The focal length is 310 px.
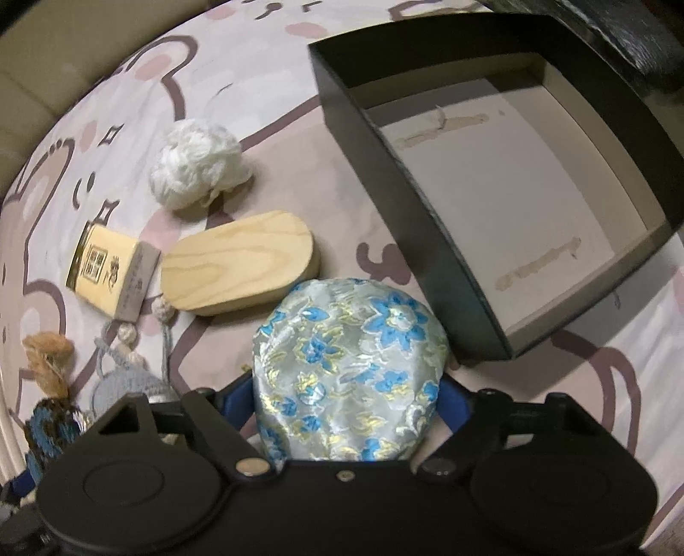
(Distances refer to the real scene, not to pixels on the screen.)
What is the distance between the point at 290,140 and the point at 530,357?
0.217 metres

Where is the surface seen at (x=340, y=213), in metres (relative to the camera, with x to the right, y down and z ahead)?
(0.004, -0.057, 0.194)

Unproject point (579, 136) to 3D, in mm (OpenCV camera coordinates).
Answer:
(200, -138, 173)

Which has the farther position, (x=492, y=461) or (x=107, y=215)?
(x=107, y=215)

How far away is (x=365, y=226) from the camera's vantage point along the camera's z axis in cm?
19.1

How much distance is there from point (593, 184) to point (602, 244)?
0.049 m

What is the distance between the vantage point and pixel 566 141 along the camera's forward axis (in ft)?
0.574

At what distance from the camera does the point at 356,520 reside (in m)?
0.044

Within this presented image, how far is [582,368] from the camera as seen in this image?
168 millimetres

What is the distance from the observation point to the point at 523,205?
177 mm

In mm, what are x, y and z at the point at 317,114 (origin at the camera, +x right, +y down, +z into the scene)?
(-12, -136, 198)

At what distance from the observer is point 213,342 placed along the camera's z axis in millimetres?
198

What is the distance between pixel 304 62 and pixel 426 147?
120 millimetres

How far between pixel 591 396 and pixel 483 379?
9.6 centimetres

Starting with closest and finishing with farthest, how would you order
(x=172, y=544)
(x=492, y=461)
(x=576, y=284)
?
(x=172, y=544) → (x=492, y=461) → (x=576, y=284)

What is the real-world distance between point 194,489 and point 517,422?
0.276 feet

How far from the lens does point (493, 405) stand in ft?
0.279

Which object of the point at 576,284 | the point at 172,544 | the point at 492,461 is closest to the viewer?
the point at 172,544

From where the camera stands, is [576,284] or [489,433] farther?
[576,284]

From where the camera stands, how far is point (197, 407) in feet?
0.277

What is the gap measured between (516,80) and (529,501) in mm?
287

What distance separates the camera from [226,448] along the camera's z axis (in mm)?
65
